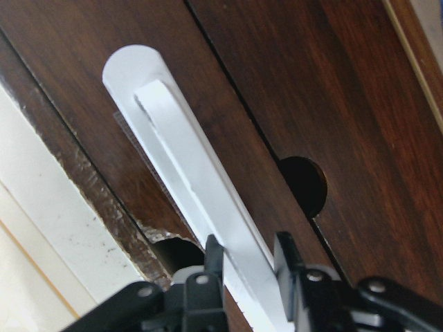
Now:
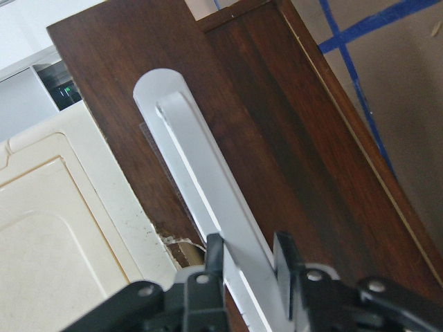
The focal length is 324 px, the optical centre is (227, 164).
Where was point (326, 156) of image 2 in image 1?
[382, 114]
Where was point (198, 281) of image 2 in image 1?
on the gripper
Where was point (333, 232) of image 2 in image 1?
[385, 225]
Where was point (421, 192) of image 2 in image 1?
out of view
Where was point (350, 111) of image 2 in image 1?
[420, 40]
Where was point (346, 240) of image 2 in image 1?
[402, 234]
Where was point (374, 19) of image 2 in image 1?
out of view
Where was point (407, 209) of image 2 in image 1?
out of view
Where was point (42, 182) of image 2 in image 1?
out of view
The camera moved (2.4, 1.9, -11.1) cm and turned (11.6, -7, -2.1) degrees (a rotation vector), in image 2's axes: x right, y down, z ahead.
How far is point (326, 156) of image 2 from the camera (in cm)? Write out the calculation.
Match in image 1: (382, 114)
Lens distortion: small
With the camera's turn undone = (382, 114) rotated by (-11.6, 7, 2.1) degrees = (433, 186)
Parallax in x = 433 - 326 = 107 px
Pixels from centre = 433 - 227 = 206 px
Depth = (focal length * move right - pixels from centre * move ahead) / parallax = (324 * 2.4 - 206 * (-11.1)) / 107 = (777.6 - (-2286.6)) / 107 = 3064.2 / 107 = 28.6 cm
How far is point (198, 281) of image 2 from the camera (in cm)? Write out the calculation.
Match in image 1: it moves with the camera, so can't triangulate
Depth by eye ~ 10.5 cm
